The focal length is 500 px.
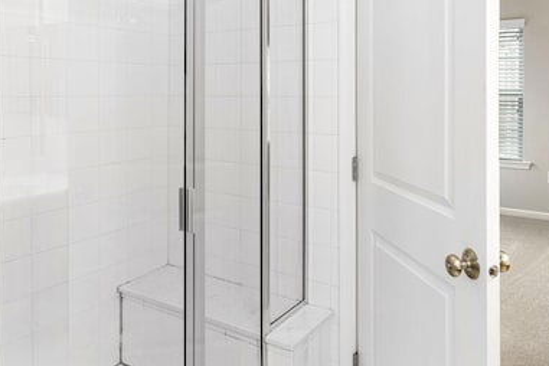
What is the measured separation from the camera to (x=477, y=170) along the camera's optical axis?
4.03 feet

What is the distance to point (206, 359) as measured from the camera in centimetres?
173

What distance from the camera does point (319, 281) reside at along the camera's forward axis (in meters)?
2.17

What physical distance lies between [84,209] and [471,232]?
1.12 metres

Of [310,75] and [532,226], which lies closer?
[310,75]

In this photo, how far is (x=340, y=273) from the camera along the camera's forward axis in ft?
6.92

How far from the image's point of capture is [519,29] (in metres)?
5.28

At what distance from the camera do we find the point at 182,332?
5.42 ft

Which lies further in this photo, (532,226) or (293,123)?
(532,226)

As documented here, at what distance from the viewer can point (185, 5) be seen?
1.57 meters

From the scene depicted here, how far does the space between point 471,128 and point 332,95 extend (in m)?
0.90

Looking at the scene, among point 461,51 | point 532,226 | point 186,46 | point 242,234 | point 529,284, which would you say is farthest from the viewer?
point 532,226

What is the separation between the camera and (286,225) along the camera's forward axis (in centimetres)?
211

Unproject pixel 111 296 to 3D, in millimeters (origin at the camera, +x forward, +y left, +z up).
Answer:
(1662, 526, -365)

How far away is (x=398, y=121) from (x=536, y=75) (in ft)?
14.3

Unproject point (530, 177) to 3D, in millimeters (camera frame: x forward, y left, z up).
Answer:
(5393, -2812, 57)

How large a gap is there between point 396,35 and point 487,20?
499 millimetres

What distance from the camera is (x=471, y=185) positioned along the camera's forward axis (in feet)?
4.11

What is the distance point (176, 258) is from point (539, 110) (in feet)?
16.0

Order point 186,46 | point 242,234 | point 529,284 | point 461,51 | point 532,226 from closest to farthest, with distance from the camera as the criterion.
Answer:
point 461,51
point 186,46
point 242,234
point 529,284
point 532,226

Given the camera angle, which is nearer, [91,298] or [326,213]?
[91,298]

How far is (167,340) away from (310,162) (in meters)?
0.93

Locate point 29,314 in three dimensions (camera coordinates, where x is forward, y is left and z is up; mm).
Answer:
(1384, 654, -352)
